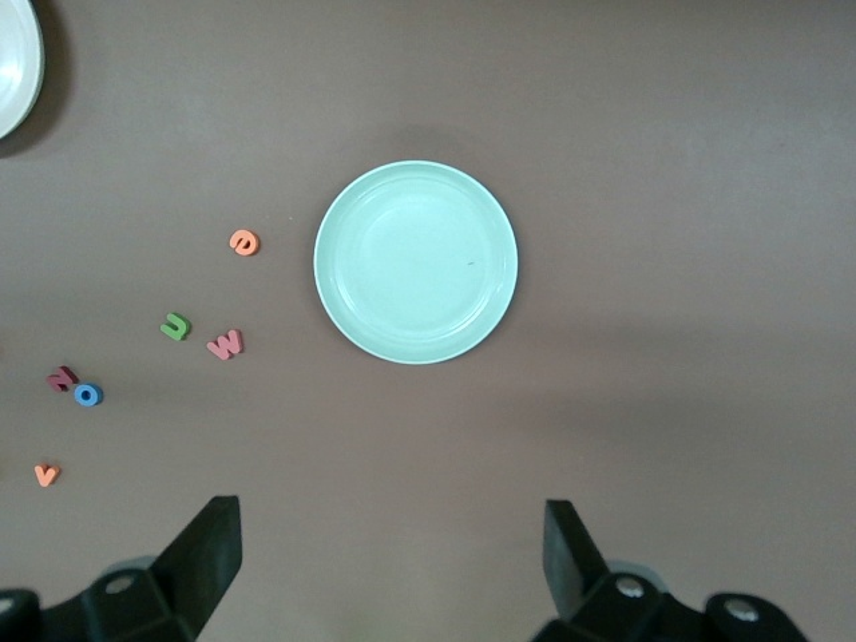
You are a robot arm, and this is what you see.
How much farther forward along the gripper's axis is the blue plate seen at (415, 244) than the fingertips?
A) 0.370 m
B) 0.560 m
A) 0.370 m
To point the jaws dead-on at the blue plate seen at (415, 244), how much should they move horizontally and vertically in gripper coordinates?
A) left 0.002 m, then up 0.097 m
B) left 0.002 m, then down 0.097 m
A) left 0.002 m, then up 0.097 m
